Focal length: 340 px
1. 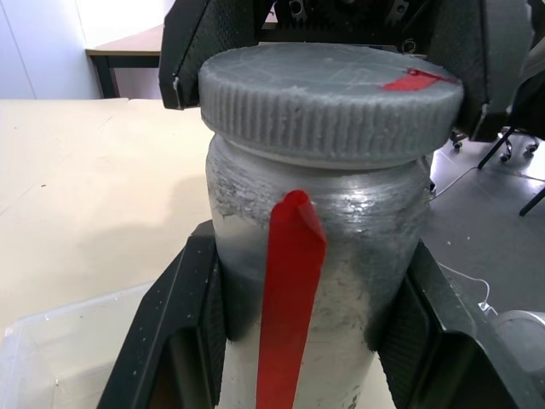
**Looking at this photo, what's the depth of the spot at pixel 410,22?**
~102 millimetres

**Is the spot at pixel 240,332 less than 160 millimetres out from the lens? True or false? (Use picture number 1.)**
True

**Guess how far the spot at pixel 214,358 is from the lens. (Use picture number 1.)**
~66 millimetres

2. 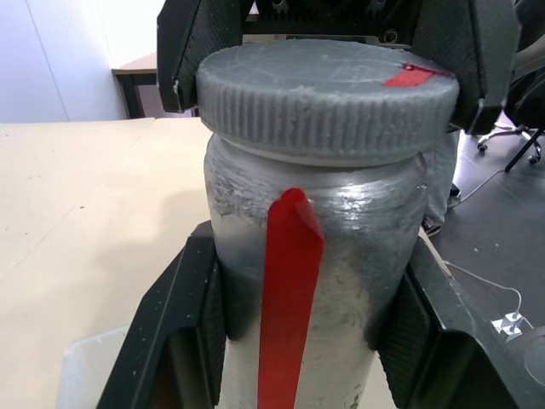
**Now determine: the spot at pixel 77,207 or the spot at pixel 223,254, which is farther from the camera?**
The spot at pixel 77,207

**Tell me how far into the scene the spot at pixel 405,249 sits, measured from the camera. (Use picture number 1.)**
~63 millimetres

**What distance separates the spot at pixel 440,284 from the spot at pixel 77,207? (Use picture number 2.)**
~413 millimetres

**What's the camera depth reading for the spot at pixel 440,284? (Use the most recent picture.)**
~65 millimetres

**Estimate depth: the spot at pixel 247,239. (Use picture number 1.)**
~62 millimetres

